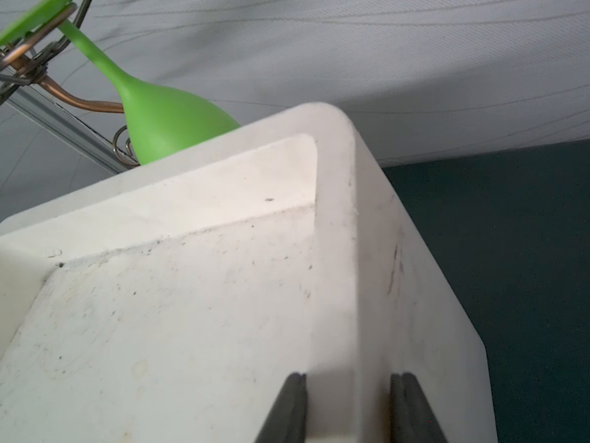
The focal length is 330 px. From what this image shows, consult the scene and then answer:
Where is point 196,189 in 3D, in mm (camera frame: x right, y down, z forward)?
(-42, -14, 155)

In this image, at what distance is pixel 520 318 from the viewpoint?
287mm

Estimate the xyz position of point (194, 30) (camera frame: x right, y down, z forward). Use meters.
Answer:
(-0.119, -0.217, 0.416)

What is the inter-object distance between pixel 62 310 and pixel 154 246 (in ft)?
0.240

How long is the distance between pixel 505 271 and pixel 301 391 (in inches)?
12.34

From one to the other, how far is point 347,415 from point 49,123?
2.377ft

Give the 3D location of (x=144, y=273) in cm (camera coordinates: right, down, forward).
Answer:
(-8.0, 2.6, 19.5)

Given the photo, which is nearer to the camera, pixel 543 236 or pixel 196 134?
pixel 196 134

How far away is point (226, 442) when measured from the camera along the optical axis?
4.92 inches

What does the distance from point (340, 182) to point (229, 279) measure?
8.0 centimetres

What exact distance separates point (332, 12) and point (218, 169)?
0.901 ft

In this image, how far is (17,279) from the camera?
0.240 m

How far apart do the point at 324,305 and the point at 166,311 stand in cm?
11.2

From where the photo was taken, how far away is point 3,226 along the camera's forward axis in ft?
0.768

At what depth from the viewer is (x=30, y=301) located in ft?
0.797

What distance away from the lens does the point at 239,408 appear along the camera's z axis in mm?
128

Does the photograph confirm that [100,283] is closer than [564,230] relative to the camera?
Yes

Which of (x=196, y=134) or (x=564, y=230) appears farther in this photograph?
(x=564, y=230)

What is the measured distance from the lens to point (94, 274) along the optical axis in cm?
22.1

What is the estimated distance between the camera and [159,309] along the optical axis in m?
0.176

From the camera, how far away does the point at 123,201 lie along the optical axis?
17.4cm

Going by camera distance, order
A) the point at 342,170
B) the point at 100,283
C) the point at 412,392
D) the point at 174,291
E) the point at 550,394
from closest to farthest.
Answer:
the point at 412,392 < the point at 342,170 < the point at 174,291 < the point at 100,283 < the point at 550,394

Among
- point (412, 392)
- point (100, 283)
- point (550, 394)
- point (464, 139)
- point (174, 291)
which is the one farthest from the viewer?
point (464, 139)
